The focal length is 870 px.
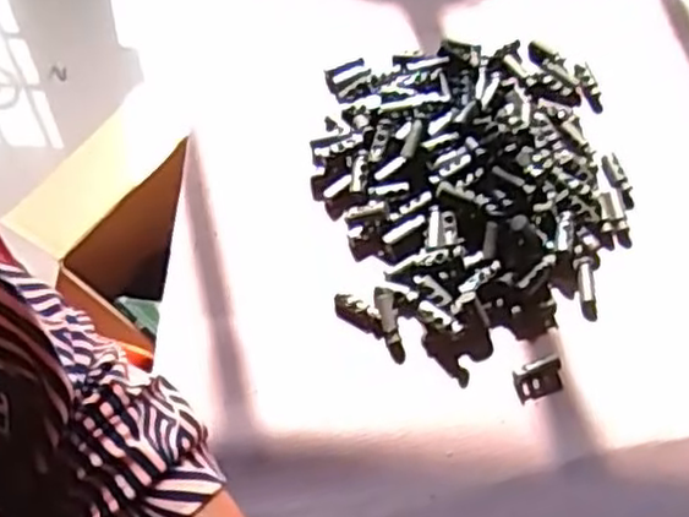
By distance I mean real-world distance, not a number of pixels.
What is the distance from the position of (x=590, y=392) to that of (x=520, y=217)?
9.4 centimetres

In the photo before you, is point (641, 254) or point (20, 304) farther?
point (641, 254)

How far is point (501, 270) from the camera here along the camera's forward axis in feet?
1.446

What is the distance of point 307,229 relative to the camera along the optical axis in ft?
1.535

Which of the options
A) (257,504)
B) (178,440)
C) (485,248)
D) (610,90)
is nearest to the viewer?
(178,440)

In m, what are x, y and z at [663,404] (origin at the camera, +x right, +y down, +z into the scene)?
(0.158, 0.073, 0.433)

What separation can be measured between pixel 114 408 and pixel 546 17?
1.119ft

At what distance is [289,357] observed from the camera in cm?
43.5

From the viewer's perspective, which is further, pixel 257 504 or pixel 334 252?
pixel 334 252

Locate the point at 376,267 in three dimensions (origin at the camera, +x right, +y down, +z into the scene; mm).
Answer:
(16, 5, 449)

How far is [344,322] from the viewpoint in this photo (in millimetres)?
440

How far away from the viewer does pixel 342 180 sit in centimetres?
46.5

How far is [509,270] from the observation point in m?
0.440

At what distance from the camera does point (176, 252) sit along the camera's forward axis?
44.6 centimetres

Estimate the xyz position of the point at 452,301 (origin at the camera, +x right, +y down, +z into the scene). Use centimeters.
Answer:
(5.4, 2.2, 43.5)

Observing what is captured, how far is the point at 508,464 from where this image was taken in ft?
1.364

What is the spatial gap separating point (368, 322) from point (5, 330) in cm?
19.0

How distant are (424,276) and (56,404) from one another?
19.2 centimetres

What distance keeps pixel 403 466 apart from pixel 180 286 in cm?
14.2

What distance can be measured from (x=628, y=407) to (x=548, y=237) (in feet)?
0.308

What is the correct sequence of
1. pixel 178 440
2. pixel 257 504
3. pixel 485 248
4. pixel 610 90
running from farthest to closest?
pixel 610 90, pixel 485 248, pixel 257 504, pixel 178 440

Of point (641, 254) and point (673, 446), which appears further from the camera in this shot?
point (641, 254)

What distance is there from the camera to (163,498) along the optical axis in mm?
331
